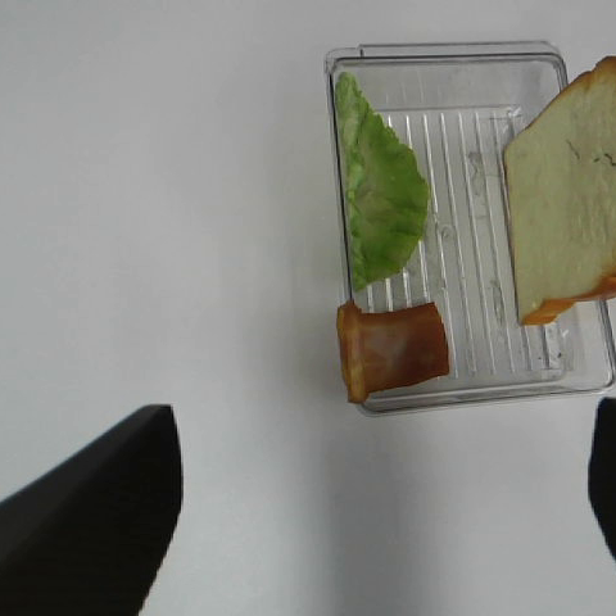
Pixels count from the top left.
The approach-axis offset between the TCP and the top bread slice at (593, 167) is 181 mm.
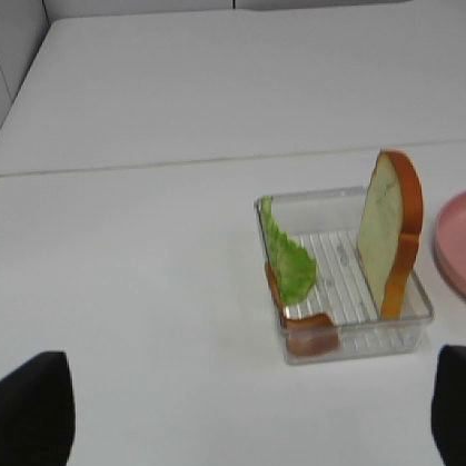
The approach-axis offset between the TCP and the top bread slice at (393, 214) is 353 mm.
